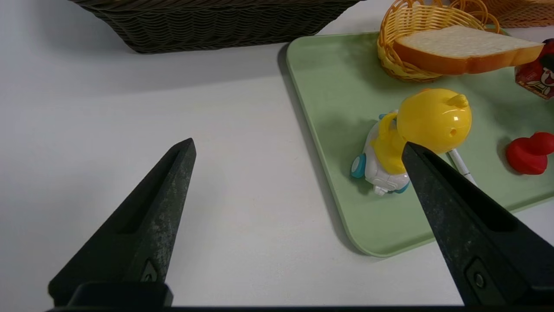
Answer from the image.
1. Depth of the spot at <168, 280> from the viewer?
231 mm
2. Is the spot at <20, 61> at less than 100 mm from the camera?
no
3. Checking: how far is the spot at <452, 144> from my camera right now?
213 mm
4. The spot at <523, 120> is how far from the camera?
385 mm
